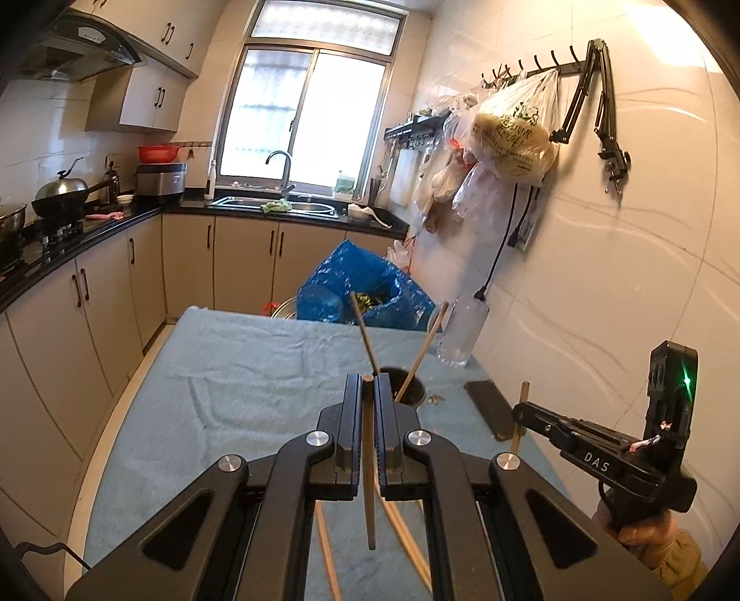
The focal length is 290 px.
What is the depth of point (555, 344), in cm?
55.6
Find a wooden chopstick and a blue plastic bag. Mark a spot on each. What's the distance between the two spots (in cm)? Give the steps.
Wooden chopstick: at (417, 364), depth ≈ 40.2 cm
Blue plastic bag: at (350, 268), depth ≈ 91.3 cm
Offset in the image plane ≈ 24.5 cm
Depth offset = 91.3 - 40.2 = 51.1 cm
Distance = √(offset in the image plane² + depth offset²) = √(24.5² + 51.1²) = 56.7 cm
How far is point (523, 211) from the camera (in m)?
0.68
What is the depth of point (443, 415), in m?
0.48
